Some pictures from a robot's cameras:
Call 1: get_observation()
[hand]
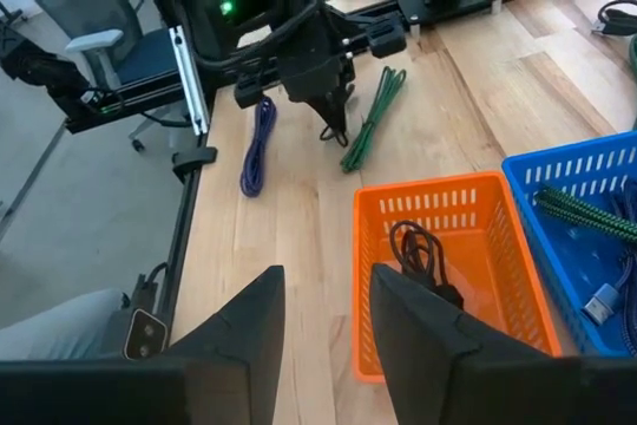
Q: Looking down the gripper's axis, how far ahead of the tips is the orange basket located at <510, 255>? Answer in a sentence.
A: Along the gripper's pointing direction, the orange basket located at <510, 255> lies ahead of the fingertips by 13.9 centimetres.
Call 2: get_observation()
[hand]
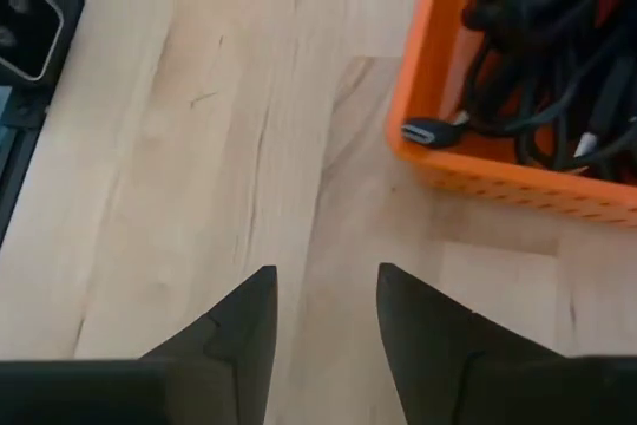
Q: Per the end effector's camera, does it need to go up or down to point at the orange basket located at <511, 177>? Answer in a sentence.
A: In the gripper's camera frame, the direction toward the orange basket located at <511, 177> is up.
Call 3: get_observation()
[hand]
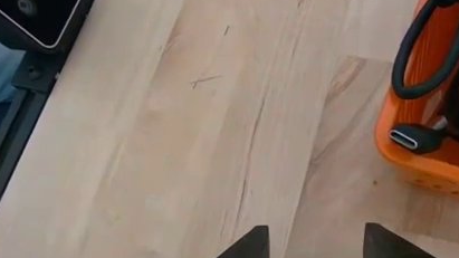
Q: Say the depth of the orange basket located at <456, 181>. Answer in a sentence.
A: The orange basket located at <456, 181> sits 10.3 centimetres from the camera.
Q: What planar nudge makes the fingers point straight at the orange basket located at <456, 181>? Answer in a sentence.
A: To face the orange basket located at <456, 181> head-on, the hand should translate 3.9 centimetres right and 1.9 centimetres up.
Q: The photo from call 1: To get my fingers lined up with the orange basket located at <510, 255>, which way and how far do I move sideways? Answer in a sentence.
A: Measured sideways from the fingers, the position of the orange basket located at <510, 255> is 13.8 centimetres right.
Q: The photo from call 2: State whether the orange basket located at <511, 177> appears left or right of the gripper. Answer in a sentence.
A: Relative to my fingers, the orange basket located at <511, 177> is on my right.
